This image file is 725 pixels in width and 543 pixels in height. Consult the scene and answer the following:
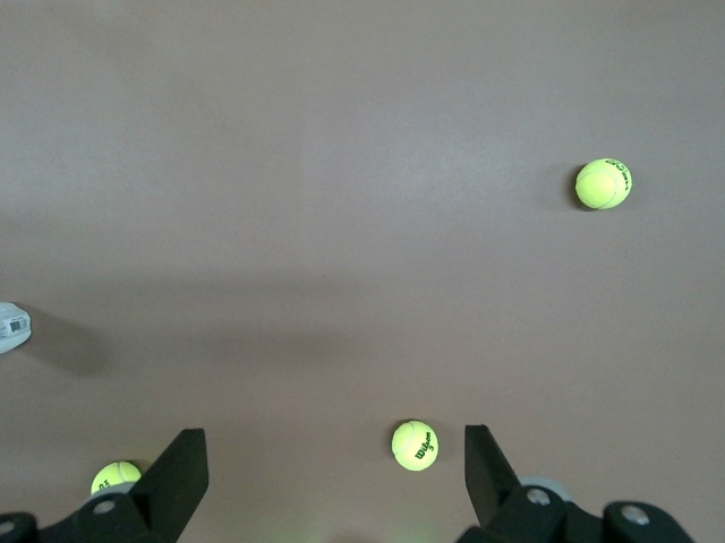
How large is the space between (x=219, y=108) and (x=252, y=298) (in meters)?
0.278

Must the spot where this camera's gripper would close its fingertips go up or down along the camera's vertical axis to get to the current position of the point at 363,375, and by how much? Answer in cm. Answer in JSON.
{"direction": "down", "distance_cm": 9.6}

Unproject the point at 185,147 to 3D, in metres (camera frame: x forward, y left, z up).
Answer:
(0.631, 0.260, 0.182)

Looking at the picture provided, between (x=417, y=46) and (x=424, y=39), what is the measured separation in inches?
0.55

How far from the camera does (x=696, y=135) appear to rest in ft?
1.990

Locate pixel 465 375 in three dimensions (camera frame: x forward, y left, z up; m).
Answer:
(0.665, -0.152, -0.155)

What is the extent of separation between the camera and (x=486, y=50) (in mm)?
601

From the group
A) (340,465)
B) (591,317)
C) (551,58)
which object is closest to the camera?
(551,58)

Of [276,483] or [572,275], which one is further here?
[276,483]

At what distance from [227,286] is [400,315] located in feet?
0.863

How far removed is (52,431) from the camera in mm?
697

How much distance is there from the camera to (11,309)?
64.9 cm

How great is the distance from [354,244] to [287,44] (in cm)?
29.5

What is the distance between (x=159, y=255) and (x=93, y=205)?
121 mm

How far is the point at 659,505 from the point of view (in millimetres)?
684

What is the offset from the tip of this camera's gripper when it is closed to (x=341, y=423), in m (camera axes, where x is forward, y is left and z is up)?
(0.517, 0.026, -0.175)

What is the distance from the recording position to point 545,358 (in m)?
0.657

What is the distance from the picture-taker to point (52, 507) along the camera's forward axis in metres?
0.715

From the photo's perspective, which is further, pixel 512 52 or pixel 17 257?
pixel 17 257

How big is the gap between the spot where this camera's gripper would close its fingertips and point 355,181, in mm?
505

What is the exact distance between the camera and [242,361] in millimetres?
672

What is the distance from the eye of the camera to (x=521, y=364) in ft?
2.164

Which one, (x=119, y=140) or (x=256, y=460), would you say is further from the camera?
(x=256, y=460)

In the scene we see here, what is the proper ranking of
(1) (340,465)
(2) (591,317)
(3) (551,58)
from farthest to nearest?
(1) (340,465)
(2) (591,317)
(3) (551,58)

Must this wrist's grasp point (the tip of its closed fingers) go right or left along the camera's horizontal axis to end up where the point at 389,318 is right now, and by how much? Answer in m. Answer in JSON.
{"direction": "right", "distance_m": 0.047}

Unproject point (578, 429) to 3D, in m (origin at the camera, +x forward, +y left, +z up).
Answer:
(0.671, -0.329, -0.241)

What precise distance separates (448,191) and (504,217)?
9.0cm
